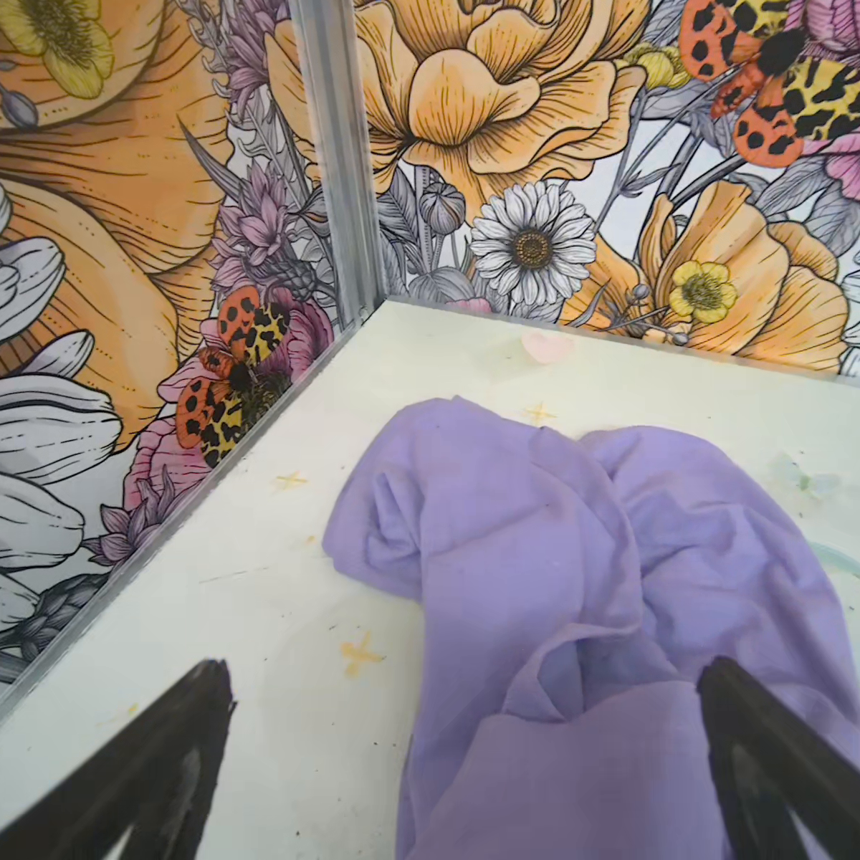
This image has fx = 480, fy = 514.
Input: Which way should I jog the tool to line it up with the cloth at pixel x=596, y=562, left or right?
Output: right
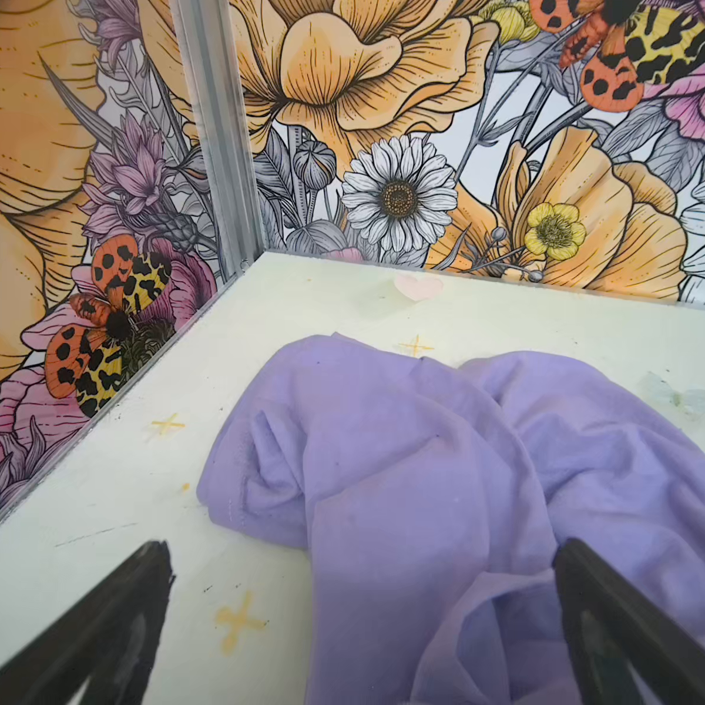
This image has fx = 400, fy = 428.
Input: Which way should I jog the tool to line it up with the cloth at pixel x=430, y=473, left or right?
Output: right
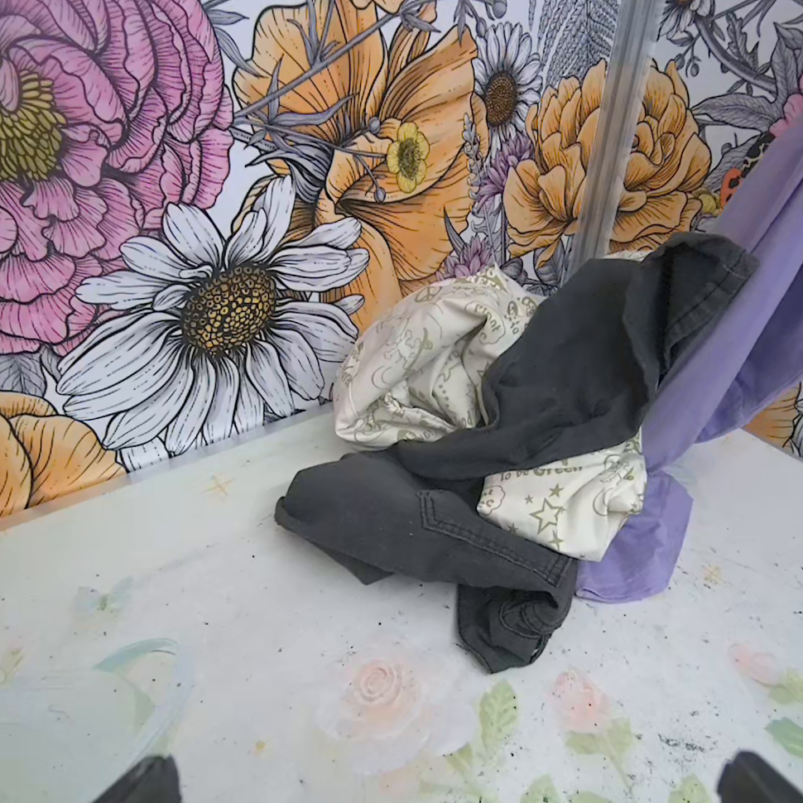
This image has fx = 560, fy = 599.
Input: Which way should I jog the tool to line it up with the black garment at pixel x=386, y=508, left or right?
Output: left
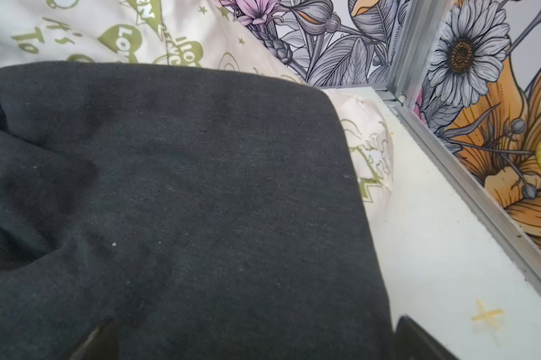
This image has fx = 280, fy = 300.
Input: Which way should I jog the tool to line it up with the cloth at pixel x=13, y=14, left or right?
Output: left
